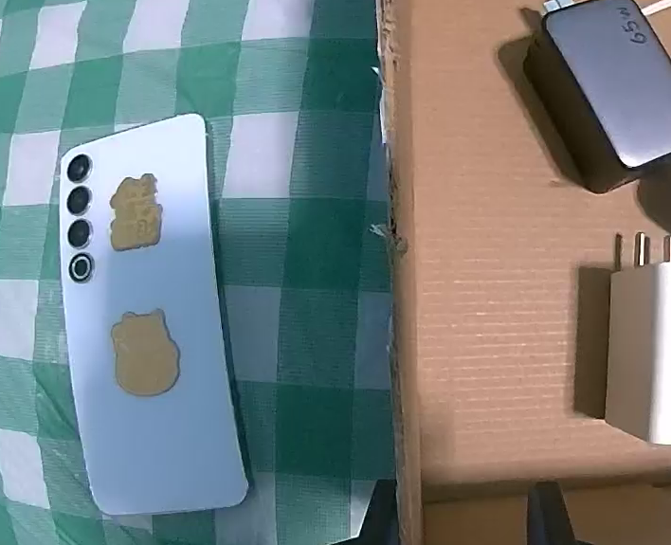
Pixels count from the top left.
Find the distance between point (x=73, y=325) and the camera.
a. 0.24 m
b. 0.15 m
a.
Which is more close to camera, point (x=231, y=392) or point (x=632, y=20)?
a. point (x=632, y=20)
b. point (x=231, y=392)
a.
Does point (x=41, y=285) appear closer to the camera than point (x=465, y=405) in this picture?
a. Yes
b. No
b.
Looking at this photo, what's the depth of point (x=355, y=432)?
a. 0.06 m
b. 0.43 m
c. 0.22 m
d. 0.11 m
c.
